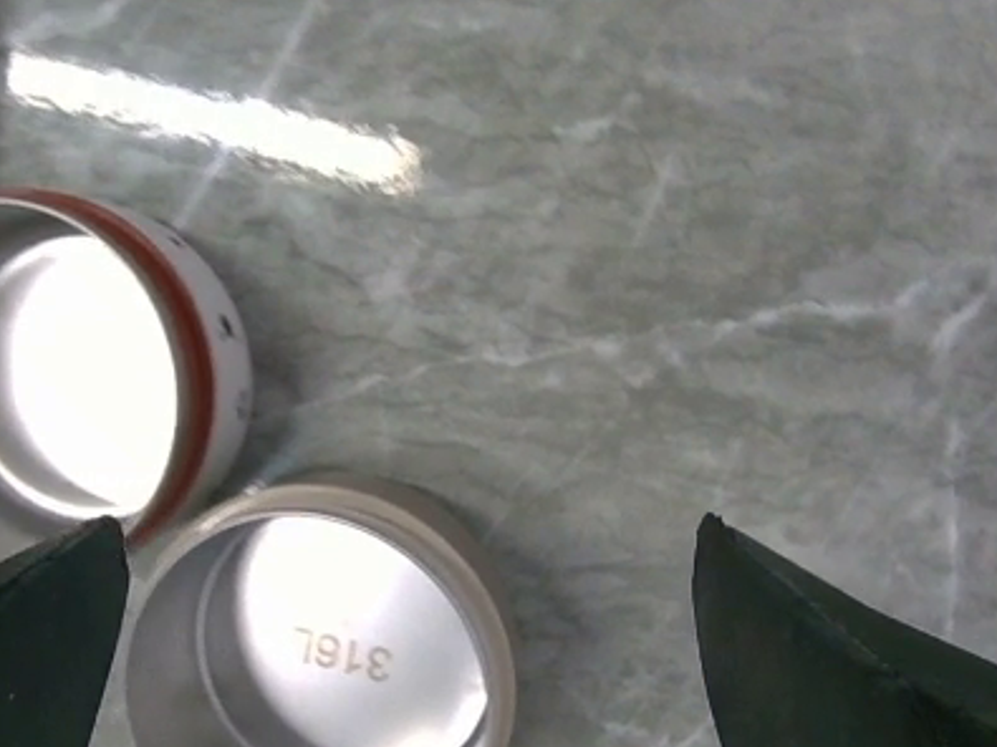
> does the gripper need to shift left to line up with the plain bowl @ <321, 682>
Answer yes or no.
yes
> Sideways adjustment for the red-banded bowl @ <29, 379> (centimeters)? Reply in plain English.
Seen from the wrist camera, the red-banded bowl @ <29, 379> is offset from the fingertips by 13 centimeters left.
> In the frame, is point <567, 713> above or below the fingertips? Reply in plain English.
In the frame, point <567, 713> is below the fingertips.
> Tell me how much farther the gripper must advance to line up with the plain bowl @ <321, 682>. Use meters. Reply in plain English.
To be level with the plain bowl @ <321, 682>, the gripper must still advance 0.06 meters.
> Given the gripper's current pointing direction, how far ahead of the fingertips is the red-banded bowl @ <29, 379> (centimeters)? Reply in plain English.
For the fingertips to be even with the red-banded bowl @ <29, 379>, the arm must advance 14 centimeters.
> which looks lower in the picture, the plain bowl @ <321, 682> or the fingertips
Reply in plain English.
The plain bowl @ <321, 682> is lower in the picture.
